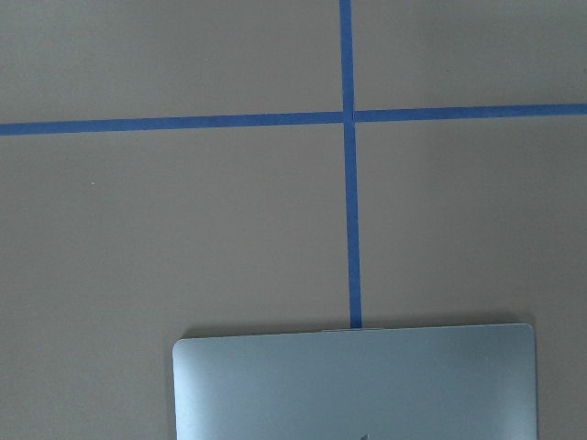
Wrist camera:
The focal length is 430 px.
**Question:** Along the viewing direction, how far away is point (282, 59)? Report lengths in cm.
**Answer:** Roughly 36.4 cm

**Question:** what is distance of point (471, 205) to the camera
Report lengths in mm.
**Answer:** Roughly 367 mm

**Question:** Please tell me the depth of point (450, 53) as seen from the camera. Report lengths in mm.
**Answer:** Roughly 364 mm

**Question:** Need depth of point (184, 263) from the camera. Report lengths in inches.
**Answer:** Roughly 14.5 in

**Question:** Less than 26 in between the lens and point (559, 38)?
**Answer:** Yes

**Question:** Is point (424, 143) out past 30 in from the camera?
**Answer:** No

